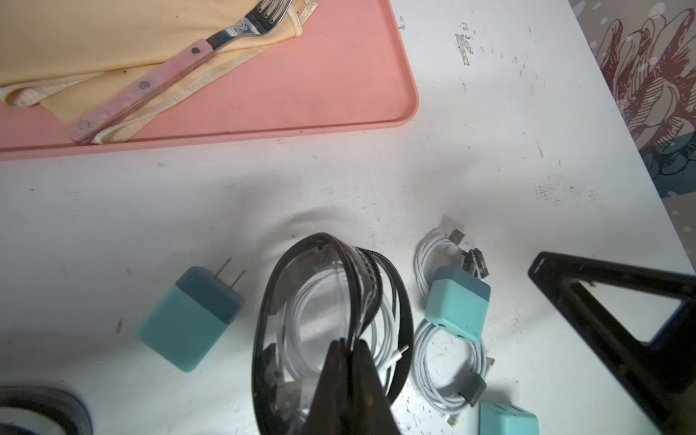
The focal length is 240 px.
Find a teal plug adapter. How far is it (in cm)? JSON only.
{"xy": [185, 325], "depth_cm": 14.5}
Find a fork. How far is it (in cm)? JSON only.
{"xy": [259, 21], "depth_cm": 22.3}
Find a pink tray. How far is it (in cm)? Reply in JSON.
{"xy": [334, 79], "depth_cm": 24.3}
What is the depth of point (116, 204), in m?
0.17
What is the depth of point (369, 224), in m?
0.22
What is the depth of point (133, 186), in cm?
17.6
